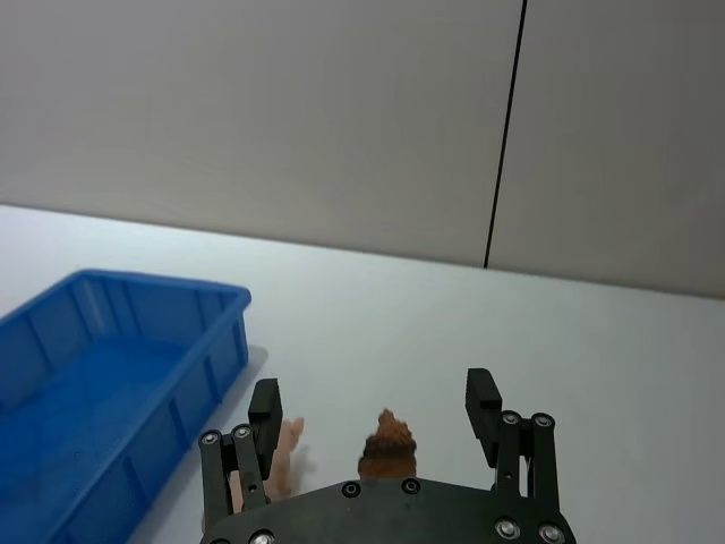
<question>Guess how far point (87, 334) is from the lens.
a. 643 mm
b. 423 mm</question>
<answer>b</answer>
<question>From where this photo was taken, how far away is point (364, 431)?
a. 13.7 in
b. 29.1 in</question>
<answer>a</answer>
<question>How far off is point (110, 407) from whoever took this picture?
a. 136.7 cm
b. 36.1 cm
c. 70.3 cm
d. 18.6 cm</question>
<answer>b</answer>
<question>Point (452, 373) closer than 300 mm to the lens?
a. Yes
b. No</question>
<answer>b</answer>
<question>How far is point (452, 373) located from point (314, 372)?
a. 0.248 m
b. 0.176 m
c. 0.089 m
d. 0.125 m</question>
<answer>d</answer>
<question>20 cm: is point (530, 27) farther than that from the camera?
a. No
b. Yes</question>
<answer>b</answer>
